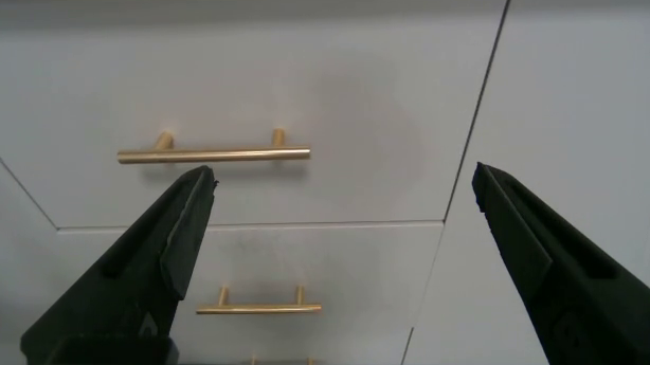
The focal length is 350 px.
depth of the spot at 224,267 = 39.1 centimetres.
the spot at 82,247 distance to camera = 36.0 centimetres.
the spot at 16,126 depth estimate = 25.5 centimetres.
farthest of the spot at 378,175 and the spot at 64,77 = The spot at 378,175.
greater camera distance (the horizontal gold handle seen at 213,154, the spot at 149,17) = The horizontal gold handle seen at 213,154.
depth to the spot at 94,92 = 24.0 centimetres.
